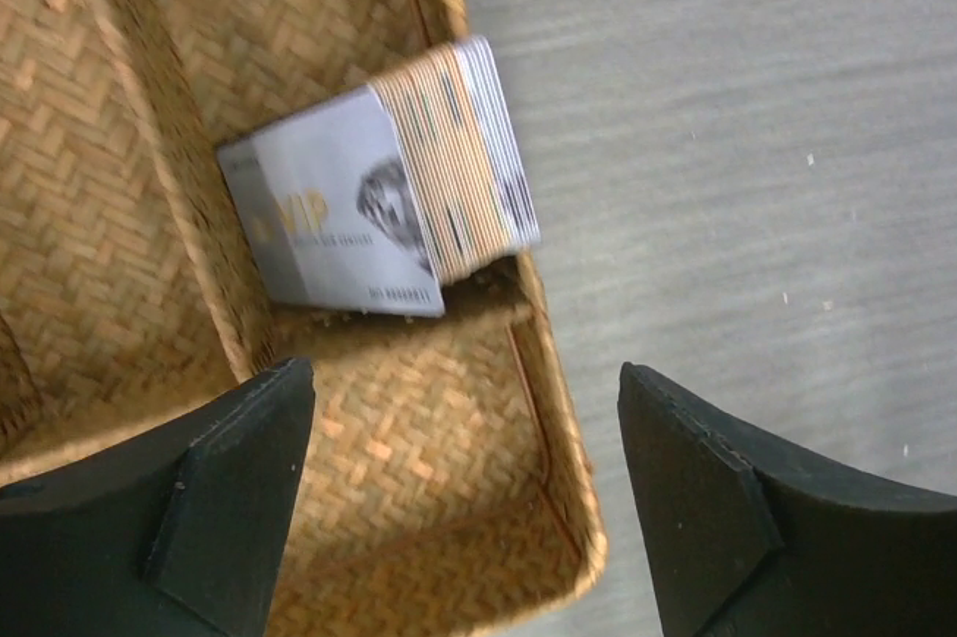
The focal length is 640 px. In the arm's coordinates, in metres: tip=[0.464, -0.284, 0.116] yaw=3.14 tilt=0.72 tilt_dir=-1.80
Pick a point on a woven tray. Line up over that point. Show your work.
Woven tray: pixel (62, 311)
Spot straight below the gripper: (440, 342)
Gap right in the image ≈ -0.122 m
Gap up in the image ≈ 0.003 m
Image right, in the arm's axes = (cos(yaw), sin(yaw)) = (cos(3.14), sin(3.14)) = (-1.000, 0.002)
Image up, in the arm's axes = (-sin(yaw), cos(yaw)) = (-0.002, -1.000)
Move = gap right × image right + gap up × image up = -0.122 × (-1.000, 0.002) + 0.003 × (-0.002, -1.000) = (0.122, -0.003) m
Goal = tip + move = (0.464, -0.284) + (0.122, -0.003) = (0.586, -0.287) m
Length of the move = √(0.122² + (-0.003)²) = 0.122 m
Already lined up (within 0.02 m)? 0.122 ≥ 0.02, so no
